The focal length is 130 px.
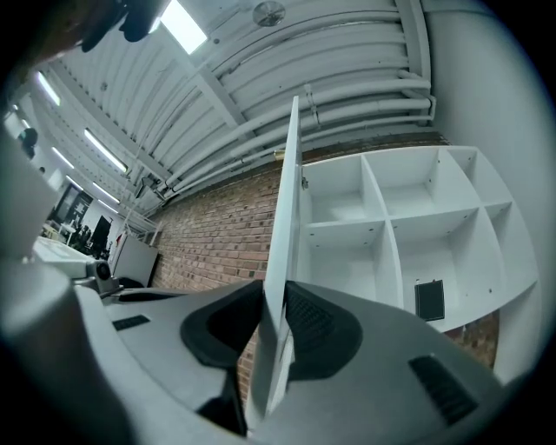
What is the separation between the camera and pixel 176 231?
154.5 centimetres

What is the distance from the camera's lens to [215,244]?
1.039 m

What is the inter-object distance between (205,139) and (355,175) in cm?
181.3

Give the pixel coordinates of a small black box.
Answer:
(430, 299)

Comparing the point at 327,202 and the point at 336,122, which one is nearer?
the point at 327,202

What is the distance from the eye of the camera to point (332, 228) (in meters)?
0.390

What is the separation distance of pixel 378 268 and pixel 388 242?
0.518 ft

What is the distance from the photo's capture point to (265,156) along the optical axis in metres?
1.296

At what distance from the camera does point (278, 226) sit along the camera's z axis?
115mm

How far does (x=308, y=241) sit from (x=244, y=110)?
1.471 m

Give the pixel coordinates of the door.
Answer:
(287, 200)

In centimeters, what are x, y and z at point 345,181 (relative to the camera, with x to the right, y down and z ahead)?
(33.5, -18.9, 59.1)

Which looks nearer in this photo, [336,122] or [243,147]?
[336,122]

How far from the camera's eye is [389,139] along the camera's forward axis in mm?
782

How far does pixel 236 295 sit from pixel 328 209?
0.664 meters

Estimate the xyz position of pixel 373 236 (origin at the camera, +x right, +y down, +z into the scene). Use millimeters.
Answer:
(342, 62, 406)

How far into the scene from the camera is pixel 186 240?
1303mm

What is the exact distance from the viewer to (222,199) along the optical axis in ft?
4.422

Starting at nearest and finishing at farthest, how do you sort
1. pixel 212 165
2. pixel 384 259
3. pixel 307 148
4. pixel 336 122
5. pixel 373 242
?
pixel 384 259 < pixel 373 242 < pixel 336 122 < pixel 307 148 < pixel 212 165
